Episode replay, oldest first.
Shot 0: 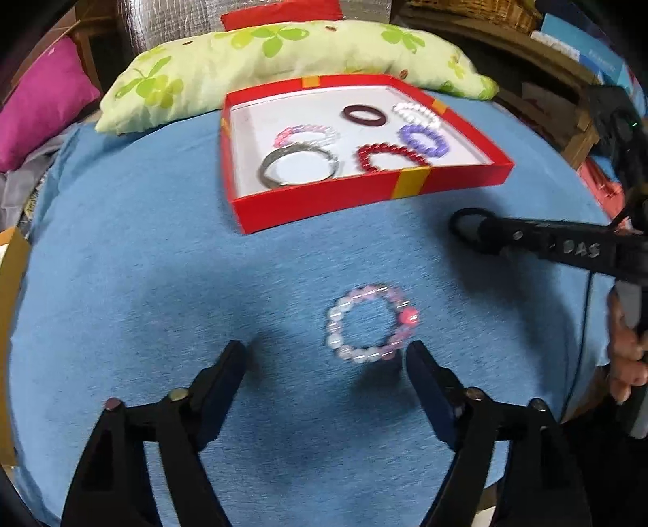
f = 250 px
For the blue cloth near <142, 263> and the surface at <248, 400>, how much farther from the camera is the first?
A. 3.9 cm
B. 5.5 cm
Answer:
A
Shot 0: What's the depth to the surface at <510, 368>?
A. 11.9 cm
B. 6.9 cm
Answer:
A
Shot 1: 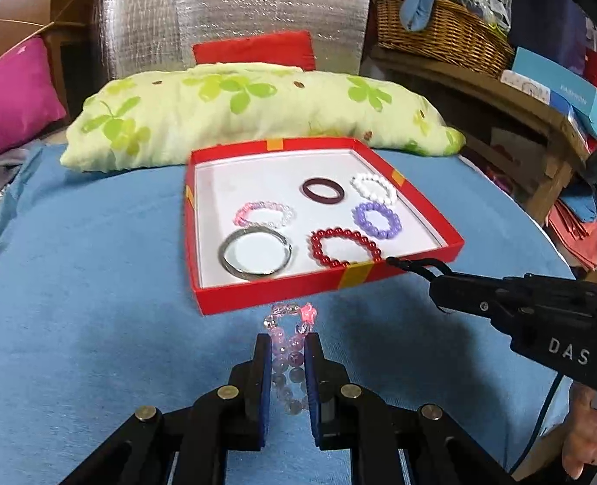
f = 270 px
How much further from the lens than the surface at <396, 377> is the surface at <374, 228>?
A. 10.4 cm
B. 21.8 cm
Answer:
A
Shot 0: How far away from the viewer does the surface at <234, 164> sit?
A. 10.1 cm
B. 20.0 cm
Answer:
B
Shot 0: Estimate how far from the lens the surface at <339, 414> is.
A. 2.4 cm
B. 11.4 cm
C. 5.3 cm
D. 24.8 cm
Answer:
B
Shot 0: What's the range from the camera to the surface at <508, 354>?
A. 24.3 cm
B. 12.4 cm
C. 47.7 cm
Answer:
B
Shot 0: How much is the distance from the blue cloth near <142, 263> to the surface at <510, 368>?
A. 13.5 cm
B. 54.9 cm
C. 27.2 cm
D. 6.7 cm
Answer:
C
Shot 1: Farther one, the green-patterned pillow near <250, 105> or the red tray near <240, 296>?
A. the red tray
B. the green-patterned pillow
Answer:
B
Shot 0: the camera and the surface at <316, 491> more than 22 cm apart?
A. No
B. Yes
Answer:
A
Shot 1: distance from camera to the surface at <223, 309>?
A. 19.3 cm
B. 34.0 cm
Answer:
A
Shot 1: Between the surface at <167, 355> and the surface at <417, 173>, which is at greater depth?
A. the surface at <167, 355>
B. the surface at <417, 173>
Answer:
B
